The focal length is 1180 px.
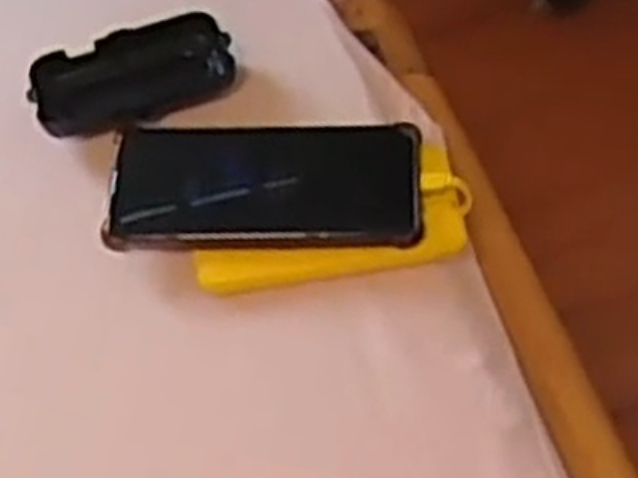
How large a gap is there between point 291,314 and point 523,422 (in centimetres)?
12.9

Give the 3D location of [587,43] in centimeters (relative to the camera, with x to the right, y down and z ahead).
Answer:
(30.9, -22.4, 133.9)

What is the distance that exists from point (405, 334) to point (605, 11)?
0.846 meters

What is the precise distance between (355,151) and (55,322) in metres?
0.179

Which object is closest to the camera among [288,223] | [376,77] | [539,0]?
[288,223]

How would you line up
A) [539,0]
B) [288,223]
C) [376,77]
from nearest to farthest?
1. [288,223]
2. [376,77]
3. [539,0]

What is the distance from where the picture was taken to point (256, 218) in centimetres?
60.1

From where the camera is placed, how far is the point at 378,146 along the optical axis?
24.44 inches

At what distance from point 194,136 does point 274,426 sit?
0.159 m

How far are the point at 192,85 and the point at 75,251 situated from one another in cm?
11.3

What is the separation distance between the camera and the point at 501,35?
52.91 inches

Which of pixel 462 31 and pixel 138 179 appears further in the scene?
pixel 462 31

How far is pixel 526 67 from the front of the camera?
4.418 ft

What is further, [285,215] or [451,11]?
[451,11]

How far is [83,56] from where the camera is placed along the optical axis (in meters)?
0.659

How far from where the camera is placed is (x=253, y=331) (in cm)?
59.9

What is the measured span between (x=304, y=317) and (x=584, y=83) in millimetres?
831

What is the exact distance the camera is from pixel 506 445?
1.880ft

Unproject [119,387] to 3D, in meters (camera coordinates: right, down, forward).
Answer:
(-0.100, 0.075, 0.597)

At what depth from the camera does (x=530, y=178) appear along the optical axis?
1323 mm

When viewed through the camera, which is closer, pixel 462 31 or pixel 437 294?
pixel 437 294

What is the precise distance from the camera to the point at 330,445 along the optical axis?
0.587 meters

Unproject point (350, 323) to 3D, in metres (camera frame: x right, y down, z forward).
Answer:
(0.016, 0.043, 0.596)
